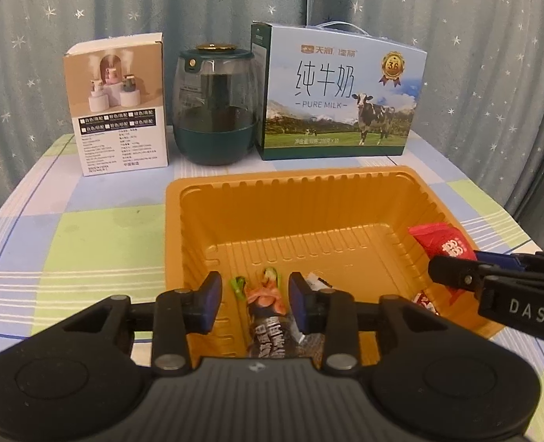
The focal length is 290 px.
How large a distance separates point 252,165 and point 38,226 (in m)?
0.309

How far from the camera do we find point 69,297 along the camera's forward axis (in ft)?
0.714

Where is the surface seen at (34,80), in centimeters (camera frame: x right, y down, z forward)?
(-50.2, -29.4, 41.0)

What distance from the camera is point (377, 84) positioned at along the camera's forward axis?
39.6 cm

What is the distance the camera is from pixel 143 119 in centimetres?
34.4

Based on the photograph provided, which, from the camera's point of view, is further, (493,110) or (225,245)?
(493,110)

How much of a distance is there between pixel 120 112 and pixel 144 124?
0.037 metres

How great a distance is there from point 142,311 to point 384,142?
0.482 meters

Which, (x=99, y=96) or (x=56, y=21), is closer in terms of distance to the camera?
(x=99, y=96)

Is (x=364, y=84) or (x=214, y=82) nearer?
(x=214, y=82)

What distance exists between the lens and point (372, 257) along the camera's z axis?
295mm

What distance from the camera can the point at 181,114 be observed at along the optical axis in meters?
0.355

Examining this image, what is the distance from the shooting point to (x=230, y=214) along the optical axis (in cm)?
27.3

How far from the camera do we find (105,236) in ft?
0.923

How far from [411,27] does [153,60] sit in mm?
576

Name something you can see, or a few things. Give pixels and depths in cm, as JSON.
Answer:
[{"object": "pure milk carton", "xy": [339, 93], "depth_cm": 39.4}, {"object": "dark snack packet", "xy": [268, 332], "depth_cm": 19.1}, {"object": "white product box", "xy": [121, 108], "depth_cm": 32.3}, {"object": "orange plastic tray", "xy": [225, 194], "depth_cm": 26.2}, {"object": "checked tablecloth", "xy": [69, 241], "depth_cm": 26.7}, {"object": "dark green humidifier", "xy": [215, 108], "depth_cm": 35.9}]

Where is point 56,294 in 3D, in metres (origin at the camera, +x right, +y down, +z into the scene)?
(-0.204, 0.073, 0.217)

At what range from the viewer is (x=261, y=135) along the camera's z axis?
418 millimetres
